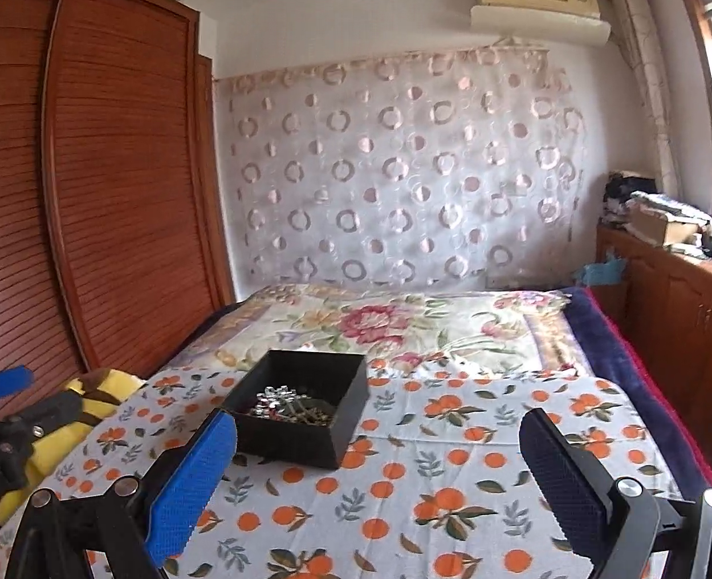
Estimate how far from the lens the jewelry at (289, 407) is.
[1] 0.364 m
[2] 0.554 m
1
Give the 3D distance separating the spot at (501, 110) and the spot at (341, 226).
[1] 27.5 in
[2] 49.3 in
2
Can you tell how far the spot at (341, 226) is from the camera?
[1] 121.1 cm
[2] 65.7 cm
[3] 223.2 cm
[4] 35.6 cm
3
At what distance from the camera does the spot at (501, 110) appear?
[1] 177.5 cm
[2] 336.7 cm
1
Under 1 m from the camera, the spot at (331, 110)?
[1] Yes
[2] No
2
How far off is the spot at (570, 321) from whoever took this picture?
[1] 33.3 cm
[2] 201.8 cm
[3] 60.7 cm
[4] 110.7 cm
4
